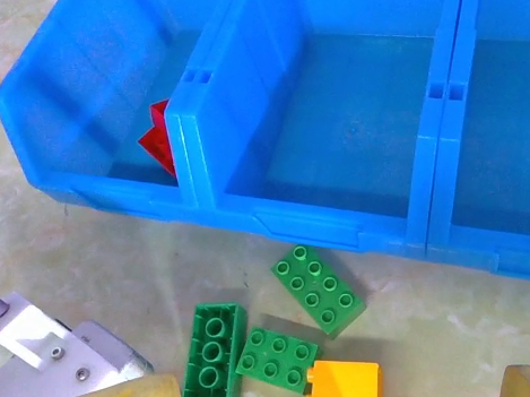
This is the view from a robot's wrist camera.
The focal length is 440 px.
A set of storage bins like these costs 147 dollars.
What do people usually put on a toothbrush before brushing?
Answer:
Toothpaste
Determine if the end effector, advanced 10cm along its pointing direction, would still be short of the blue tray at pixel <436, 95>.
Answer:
Yes
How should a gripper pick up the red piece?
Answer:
Reach in from above and close gently on it, taking care not to bump the bin's wall beside it.
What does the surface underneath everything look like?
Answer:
It is a pale greyish surface with a mottled, marble-like pattern.
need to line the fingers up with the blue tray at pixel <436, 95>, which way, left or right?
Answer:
Right
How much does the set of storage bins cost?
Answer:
The set costs 147 dollars.
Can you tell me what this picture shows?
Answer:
It shows blue plastic bins on a mottled surface, with a red piece inside the left one and green and orange-yellow toy bricks lying in front, plus part of a metallic device at the lower left.
